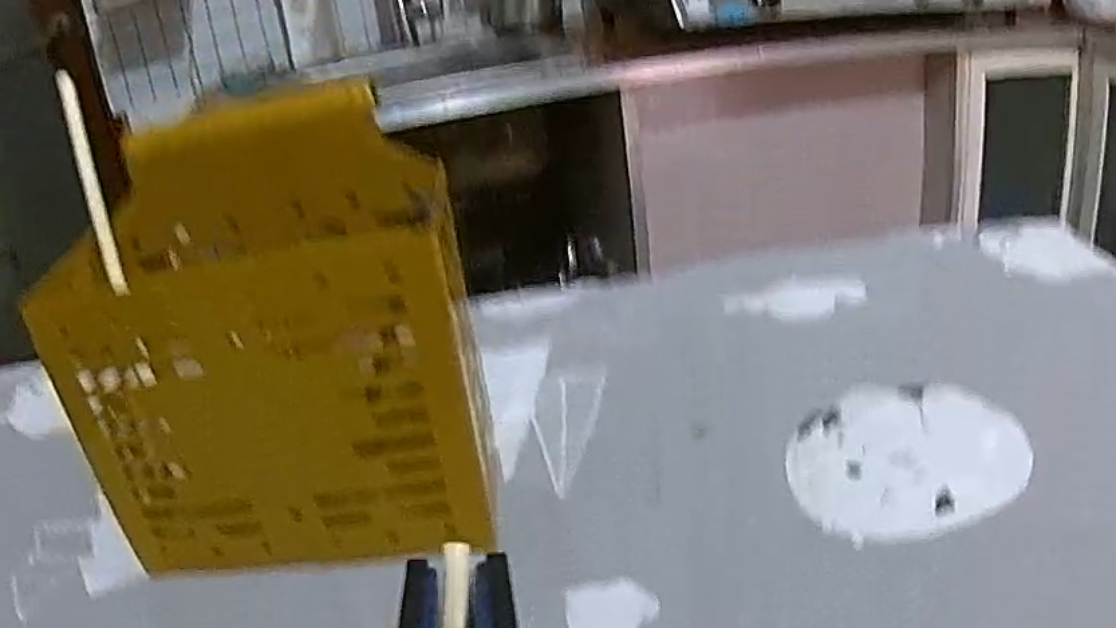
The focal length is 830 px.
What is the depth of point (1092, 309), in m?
0.35
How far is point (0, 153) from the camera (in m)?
1.46
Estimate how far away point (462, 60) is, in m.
1.18
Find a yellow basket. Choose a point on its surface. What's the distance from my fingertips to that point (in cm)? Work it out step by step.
Where the fingertips would meet: at (457, 591), depth: about 12.9 cm
Yellow basket: at (272, 399), depth: about 27.7 cm
Forward = object depth - fingertip depth = 27.7 - 12.9 = 14.8 cm
Right of the fingertips: about -6.2 cm
Down from the fingertips: about -2.4 cm
Straight-line distance = sqrt(forward^2 + right^2 + down^2) = sqrt(14.8^2 + (-6.2)^2 + (-2.4)^2) = 16.2 cm
